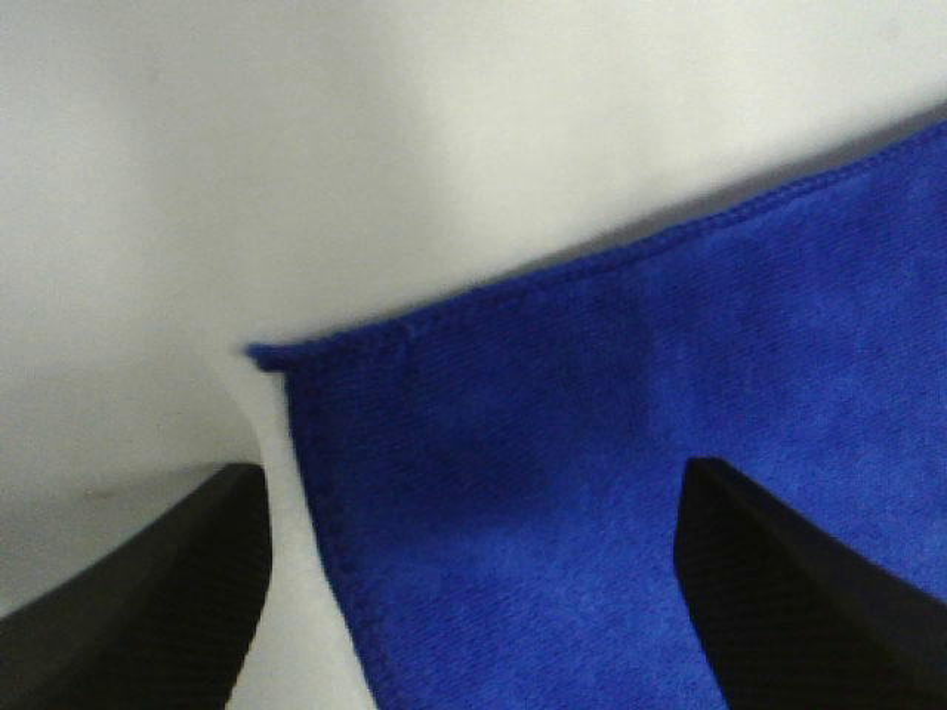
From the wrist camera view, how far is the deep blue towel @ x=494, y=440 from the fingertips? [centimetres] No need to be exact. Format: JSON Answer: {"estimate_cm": 2}
